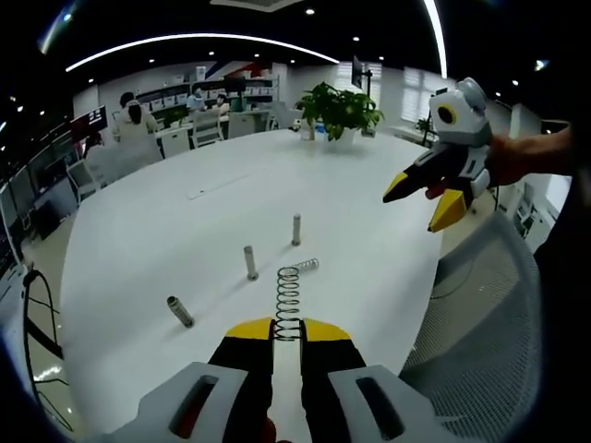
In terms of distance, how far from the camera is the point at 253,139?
1.072m

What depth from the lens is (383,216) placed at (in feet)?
1.392

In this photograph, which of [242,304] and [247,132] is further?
[247,132]

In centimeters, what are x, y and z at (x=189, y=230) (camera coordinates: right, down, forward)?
(-21.3, 0.0, 37.3)

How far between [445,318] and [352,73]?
218.1cm

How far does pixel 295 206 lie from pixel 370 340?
1.062 ft

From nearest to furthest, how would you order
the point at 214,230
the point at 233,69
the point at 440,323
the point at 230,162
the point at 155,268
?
the point at 440,323 → the point at 155,268 → the point at 214,230 → the point at 230,162 → the point at 233,69

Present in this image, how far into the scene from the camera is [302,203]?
0.459m

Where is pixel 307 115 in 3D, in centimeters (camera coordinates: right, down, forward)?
(7.7, -54.9, 82.1)

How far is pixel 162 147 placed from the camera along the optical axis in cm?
213.9

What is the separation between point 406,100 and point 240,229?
5733 millimetres

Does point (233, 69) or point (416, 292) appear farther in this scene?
point (233, 69)

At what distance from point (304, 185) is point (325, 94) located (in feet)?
1.681

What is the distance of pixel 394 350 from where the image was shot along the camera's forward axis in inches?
7.35

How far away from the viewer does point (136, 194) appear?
0.531 m

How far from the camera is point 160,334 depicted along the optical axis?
0.631 ft

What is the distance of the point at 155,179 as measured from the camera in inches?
24.68

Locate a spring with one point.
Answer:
(288, 299)
